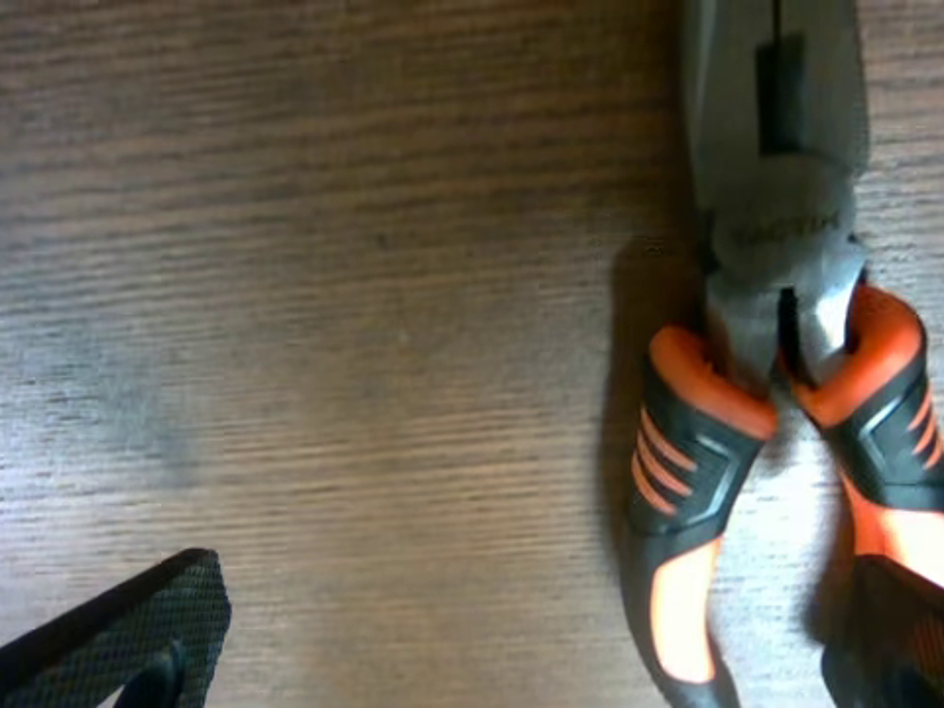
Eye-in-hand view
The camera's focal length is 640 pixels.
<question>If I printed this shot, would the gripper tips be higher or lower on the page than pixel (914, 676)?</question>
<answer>higher</answer>
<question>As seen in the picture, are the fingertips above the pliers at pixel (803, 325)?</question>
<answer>no</answer>
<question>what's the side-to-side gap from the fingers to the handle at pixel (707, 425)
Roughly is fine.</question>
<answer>2 cm right</answer>
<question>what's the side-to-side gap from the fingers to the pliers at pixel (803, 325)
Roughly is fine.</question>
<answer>3 cm right</answer>
